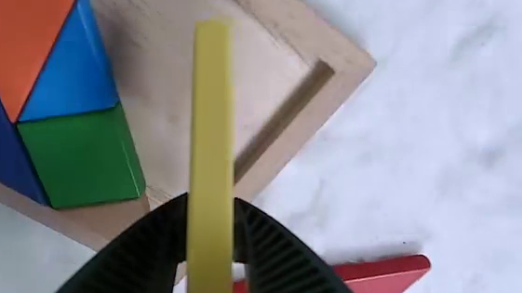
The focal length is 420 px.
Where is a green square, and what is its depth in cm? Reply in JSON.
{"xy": [82, 154], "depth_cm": 15.3}
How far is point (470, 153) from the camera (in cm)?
15.7
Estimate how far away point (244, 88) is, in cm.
14.6
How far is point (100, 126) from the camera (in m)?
0.15
